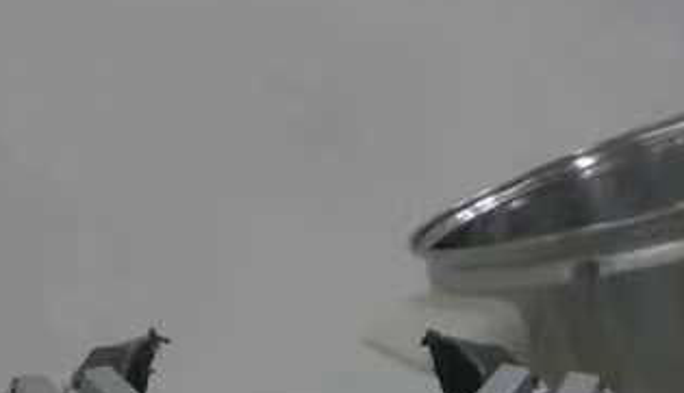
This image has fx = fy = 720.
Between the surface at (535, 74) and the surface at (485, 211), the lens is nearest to the surface at (485, 211).
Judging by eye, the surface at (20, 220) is 57.3 cm from the camera.
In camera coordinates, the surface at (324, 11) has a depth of 64.2 cm.
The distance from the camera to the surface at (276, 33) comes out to 62.9 cm.
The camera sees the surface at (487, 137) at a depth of 68.5 cm.
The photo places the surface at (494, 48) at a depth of 68.8 cm.
